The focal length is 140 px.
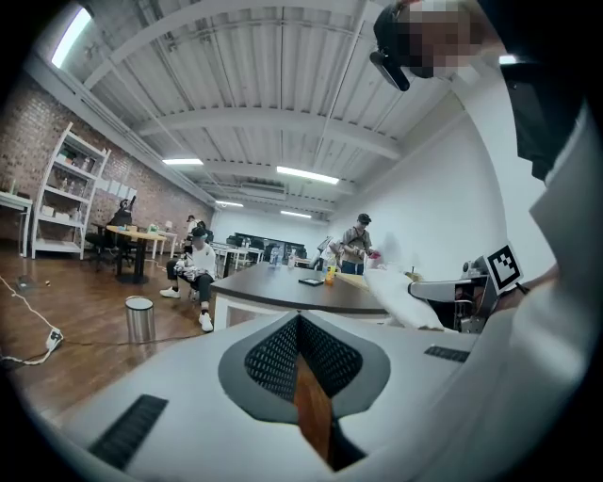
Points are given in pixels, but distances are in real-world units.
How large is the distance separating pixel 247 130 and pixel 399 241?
3.402 m

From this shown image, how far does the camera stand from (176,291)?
1.584m

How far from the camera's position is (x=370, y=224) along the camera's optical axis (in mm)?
2974

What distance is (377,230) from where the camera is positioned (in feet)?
8.898

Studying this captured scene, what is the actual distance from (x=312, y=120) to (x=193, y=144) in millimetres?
2902

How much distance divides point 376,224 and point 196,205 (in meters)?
6.283

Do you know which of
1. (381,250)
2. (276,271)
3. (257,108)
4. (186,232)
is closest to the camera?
(276,271)

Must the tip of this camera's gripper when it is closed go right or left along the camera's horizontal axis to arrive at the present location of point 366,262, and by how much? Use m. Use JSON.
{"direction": "right", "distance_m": 1.198}

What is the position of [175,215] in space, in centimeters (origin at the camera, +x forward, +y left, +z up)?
(387.5, 417.5, 76.9)

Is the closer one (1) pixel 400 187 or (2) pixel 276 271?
(2) pixel 276 271

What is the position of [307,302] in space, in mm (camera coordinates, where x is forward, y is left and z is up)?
(519, -31, -251)

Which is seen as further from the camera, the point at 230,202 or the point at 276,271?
the point at 230,202

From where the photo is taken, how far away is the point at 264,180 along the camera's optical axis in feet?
14.111

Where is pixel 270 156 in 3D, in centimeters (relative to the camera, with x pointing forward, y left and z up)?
(307.8, 68.3, 193.2)

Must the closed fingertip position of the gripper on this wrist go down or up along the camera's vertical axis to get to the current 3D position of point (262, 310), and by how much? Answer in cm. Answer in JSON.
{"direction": "down", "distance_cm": 22.8}

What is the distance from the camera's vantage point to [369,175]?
297.9 cm

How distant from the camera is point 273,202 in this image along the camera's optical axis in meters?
5.134

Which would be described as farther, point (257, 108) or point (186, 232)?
point (186, 232)

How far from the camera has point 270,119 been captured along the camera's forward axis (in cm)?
173.2

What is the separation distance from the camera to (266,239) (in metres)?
5.213

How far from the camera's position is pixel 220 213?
5.097 meters

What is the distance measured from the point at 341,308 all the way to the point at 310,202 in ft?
16.060

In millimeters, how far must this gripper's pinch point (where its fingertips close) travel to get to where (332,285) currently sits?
866

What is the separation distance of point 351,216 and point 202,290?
3.906 meters

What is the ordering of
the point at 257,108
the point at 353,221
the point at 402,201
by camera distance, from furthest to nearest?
the point at 353,221, the point at 402,201, the point at 257,108

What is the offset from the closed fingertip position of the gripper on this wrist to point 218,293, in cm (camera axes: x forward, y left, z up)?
(38.2, 32.7, -16.4)

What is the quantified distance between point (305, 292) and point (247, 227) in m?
4.981
